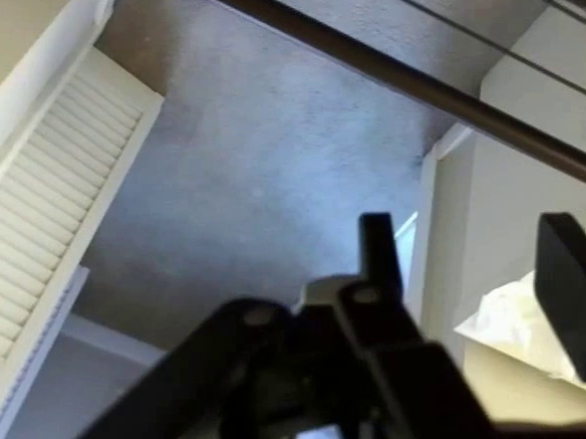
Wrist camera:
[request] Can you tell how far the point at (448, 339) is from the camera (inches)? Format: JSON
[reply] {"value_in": 53.3}
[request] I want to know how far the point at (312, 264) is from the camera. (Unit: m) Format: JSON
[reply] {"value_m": 2.396}
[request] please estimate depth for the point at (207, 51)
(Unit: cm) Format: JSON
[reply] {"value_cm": 185.7}
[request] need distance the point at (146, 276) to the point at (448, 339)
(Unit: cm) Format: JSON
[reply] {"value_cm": 153.7}
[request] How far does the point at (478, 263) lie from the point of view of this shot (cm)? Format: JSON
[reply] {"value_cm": 129.9}
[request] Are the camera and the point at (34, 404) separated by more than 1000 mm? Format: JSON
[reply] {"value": true}
